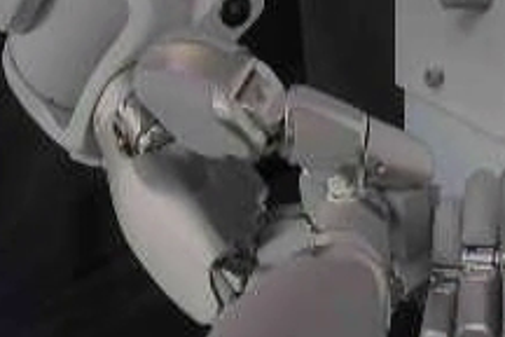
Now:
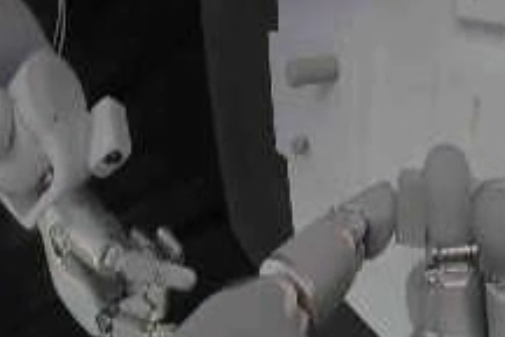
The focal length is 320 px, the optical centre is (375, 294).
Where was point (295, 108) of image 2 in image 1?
[431, 37]
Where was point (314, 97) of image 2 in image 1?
[456, 24]
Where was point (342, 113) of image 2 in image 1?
[494, 44]
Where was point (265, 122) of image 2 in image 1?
[384, 54]
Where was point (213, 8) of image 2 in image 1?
out of view
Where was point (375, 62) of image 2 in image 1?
out of view
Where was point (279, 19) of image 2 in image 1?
out of view
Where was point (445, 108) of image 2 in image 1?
out of view
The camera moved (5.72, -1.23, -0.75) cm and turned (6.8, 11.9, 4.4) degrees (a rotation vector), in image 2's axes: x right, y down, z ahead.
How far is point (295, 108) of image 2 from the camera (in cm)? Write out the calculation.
In image 1: (431, 37)
Lens distortion: too large to triangulate
Depth ≈ 28.1 cm
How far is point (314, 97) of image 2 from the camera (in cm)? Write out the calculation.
In image 1: (456, 24)
Lens distortion: too large to triangulate
Depth ≈ 25.3 cm
